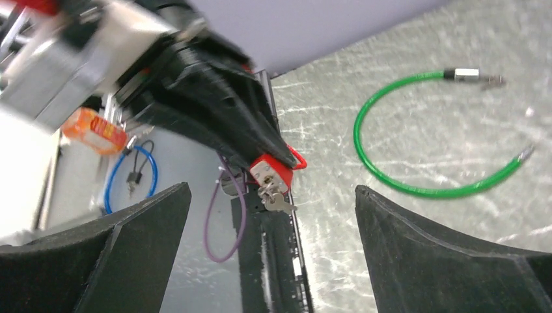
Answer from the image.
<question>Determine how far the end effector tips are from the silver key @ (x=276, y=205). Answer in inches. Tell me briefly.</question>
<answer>The silver key @ (x=276, y=205) is located 3 inches from the end effector's fingertips.</answer>
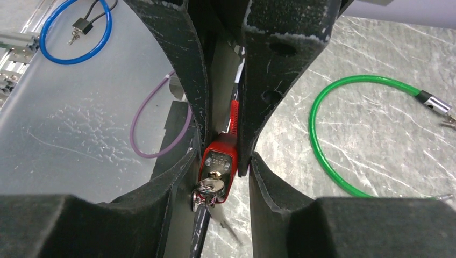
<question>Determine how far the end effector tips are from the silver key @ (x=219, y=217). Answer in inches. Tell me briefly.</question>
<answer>The silver key @ (x=219, y=217) is located 11 inches from the end effector's fingertips.</answer>
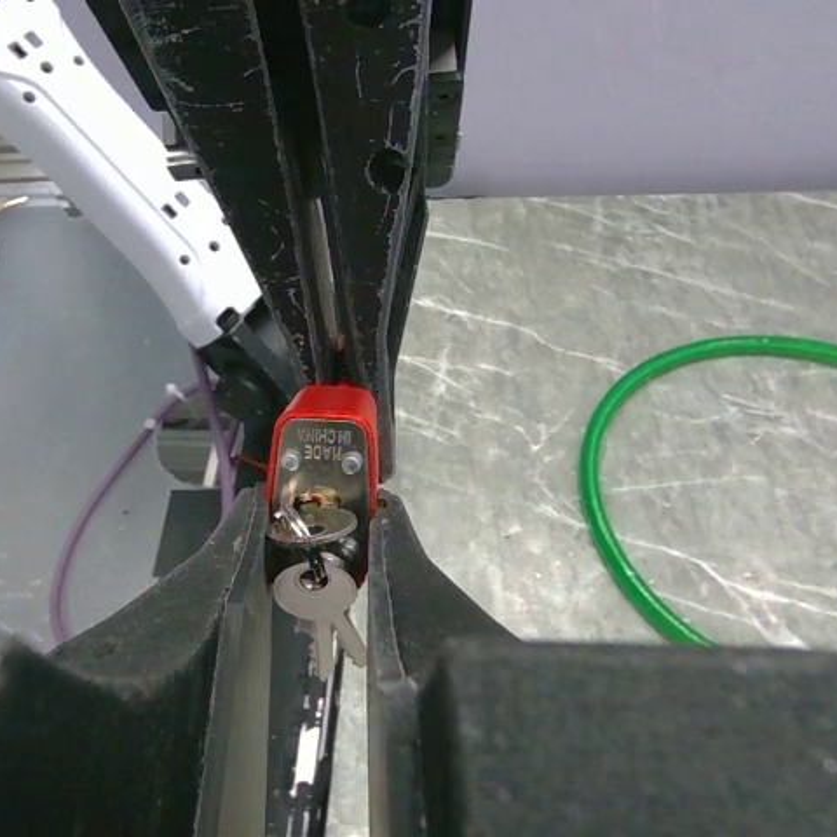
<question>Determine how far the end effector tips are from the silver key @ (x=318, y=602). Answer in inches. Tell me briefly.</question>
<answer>The silver key @ (x=318, y=602) is located 1 inch from the end effector's fingertips.</answer>
